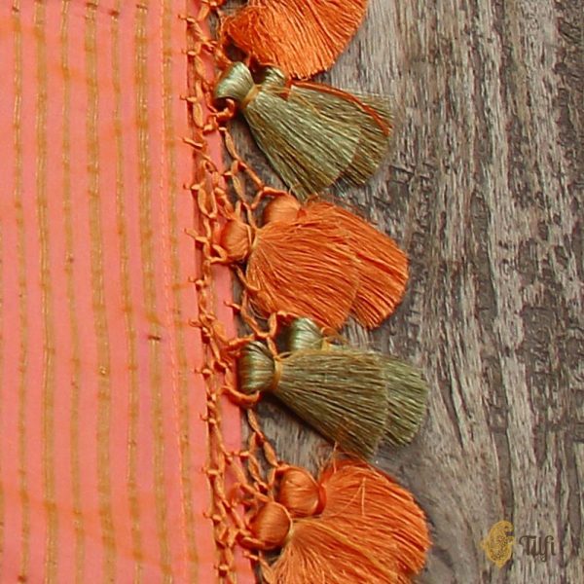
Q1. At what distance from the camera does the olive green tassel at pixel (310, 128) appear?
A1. 0.464 meters

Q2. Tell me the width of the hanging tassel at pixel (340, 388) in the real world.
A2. 0.023 meters

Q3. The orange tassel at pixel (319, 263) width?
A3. 0.029 meters

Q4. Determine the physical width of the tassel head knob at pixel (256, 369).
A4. 0.009 meters

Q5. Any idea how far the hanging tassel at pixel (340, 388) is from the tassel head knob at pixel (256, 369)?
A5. 0.022 meters

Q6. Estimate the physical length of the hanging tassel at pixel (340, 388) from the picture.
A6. 0.048 meters

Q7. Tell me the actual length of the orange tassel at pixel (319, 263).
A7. 0.049 meters

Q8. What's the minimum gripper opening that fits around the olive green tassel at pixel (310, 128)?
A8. 0.027 meters

